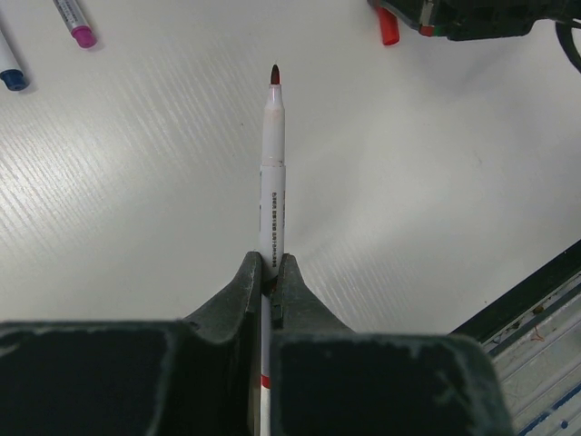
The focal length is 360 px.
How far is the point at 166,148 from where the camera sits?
20.9 cm

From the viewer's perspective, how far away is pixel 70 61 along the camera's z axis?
0.651 feet

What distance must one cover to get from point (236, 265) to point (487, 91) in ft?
0.71

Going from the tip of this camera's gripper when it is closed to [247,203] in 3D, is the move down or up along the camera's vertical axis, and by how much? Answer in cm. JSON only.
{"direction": "up", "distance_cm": 2.9}

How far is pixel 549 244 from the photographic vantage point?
10.51 inches

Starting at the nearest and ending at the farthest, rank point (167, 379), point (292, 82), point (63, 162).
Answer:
1. point (167, 379)
2. point (63, 162)
3. point (292, 82)

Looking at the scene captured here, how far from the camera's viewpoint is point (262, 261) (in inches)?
5.27

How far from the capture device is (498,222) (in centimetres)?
25.7

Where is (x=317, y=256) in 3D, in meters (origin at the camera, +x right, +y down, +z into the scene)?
(0.018, 0.023, 0.229)

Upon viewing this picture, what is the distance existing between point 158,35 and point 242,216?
0.386 ft

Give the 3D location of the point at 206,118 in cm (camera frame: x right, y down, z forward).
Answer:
(-5.0, -6.1, 21.4)

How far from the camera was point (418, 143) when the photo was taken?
243mm

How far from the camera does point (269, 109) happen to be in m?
0.13

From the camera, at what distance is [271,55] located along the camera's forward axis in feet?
0.73

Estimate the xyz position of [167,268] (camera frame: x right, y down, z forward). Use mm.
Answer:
(-72, 28, 210)

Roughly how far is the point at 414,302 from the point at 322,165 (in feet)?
0.37

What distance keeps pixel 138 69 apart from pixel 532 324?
0.33 m

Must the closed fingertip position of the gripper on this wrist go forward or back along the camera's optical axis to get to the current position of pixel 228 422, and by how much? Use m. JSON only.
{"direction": "back", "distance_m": 0.090}

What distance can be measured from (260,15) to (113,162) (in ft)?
0.41

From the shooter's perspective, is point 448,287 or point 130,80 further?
point 448,287

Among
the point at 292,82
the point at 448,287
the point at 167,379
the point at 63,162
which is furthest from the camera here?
the point at 448,287

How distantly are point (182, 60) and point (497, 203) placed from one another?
0.771 ft

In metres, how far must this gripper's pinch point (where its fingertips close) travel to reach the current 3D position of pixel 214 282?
0.08

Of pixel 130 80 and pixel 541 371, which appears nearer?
pixel 130 80

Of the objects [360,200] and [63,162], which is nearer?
[63,162]

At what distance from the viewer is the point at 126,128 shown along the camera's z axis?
20.5cm

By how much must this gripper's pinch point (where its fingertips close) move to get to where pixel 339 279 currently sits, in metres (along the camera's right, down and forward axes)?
(0.031, 0.020, 0.083)
